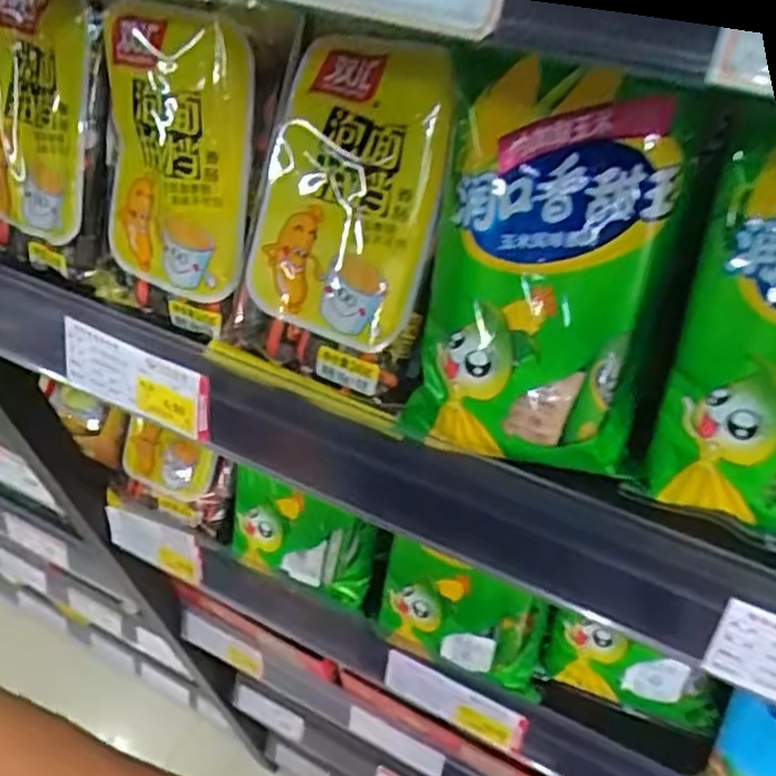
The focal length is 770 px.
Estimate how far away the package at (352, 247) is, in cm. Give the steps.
Edge pixels: (403, 40), (316, 382)
Physical size ≈ 15.6 cm
Size in the image = √((403 − 316)² + (382 − 40)²) = 353 px
Distance from the camera = focal length × physical size ÷ size in the image = 770 × 15.6 ÷ 353 = 34.0 cm
